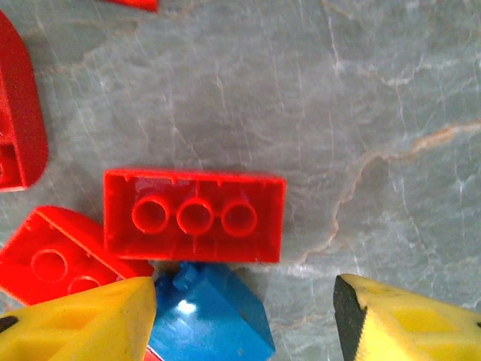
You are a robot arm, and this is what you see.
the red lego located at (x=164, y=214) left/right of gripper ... left
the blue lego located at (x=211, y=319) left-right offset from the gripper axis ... 0.010 m to the left
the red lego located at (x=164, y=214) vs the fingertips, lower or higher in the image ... higher
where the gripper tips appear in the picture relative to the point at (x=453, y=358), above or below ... above
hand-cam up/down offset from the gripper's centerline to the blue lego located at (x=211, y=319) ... 0.015 m down
